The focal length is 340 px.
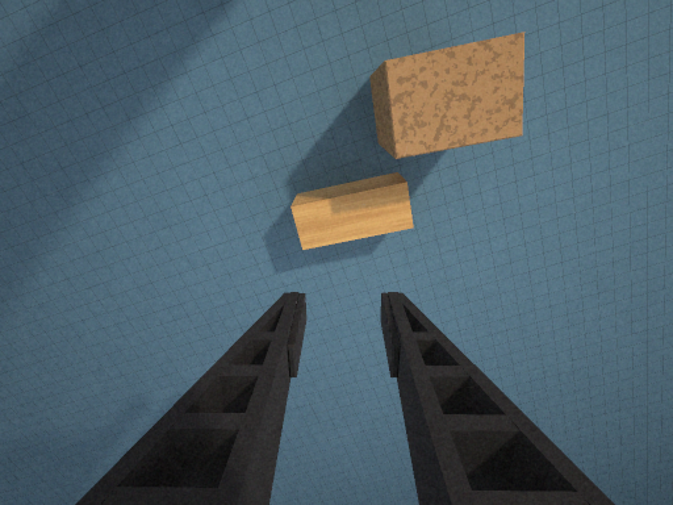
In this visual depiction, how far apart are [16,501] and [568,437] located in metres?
0.736

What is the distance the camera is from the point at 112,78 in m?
0.271

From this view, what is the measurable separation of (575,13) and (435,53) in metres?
0.162

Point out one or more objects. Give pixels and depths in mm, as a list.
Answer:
- block (352, 211): 265 mm
- box (450, 96): 185 mm

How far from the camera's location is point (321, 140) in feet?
0.944

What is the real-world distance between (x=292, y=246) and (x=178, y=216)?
10.7 cm

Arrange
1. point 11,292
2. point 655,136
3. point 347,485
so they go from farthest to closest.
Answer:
1. point 347,485
2. point 11,292
3. point 655,136

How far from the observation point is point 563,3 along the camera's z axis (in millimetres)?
250

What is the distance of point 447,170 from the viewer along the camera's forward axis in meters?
0.296

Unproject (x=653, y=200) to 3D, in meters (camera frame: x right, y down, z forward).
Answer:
(0.282, -0.046, 0.305)

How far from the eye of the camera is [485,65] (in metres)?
0.179

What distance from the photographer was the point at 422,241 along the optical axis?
0.322 metres

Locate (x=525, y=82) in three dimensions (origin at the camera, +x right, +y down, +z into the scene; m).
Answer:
(0.148, -0.133, 0.270)

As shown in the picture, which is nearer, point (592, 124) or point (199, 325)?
point (592, 124)

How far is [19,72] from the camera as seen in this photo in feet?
0.886

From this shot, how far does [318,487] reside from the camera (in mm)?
458

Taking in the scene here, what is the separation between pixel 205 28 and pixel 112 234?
0.652 feet

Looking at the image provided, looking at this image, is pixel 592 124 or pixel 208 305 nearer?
pixel 592 124
